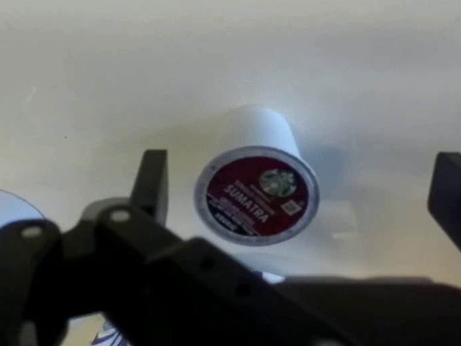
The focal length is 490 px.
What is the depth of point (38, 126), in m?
0.237
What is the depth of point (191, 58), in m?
0.215
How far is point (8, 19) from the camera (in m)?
0.211
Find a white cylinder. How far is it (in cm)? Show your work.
Position in the image: (257, 185)
Opposite edges: (211, 159), (318, 202)
Size in the image = √((318 - 211)² + (202 - 159)²) = 115 px
Physical size ≈ 4.5 cm
Depth = focal length · physical size / size in the image = 490 · 4.5 / 115 = 19.2 cm
